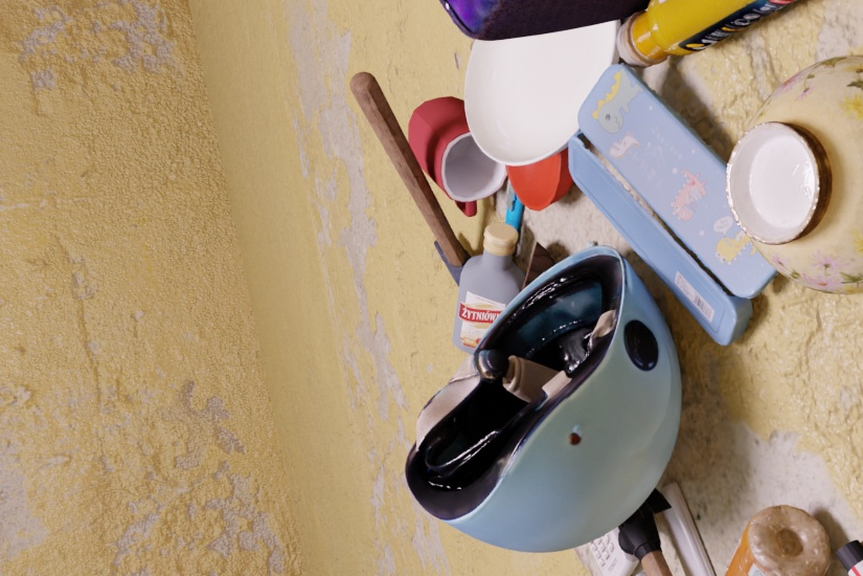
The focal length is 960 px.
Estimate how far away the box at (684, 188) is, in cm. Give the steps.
Endpoints: (585, 97), (759, 294)
True size ≈ 19.6 cm
Size in the image = √((759 - 585)² + (294 - 97)²) = 263 px
Distance from the camera = focal length × true size / size in the image = 960 × 19.6 / 263 = 71.5 cm
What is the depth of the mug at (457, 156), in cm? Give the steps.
Endpoints: (423, 102), (483, 199)
True size ≈ 12.5 cm
Size in the image = √((483 - 423)² + (199 - 102)²) = 114 px
Distance from the camera = focal length × true size / size in the image = 960 × 12.5 / 114 = 105.3 cm
